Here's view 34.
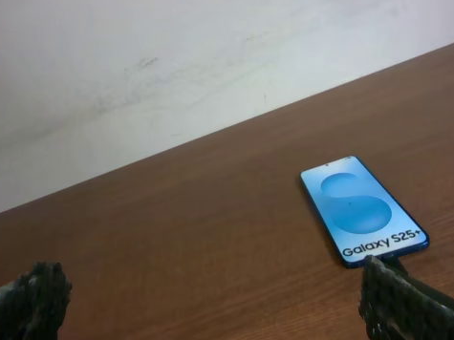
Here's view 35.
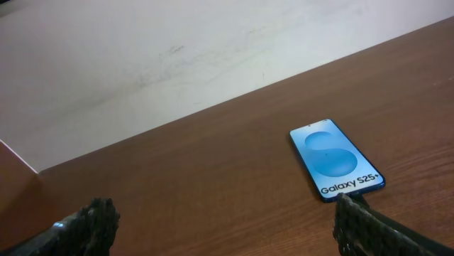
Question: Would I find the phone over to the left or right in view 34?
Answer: right

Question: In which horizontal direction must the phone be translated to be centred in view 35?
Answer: left

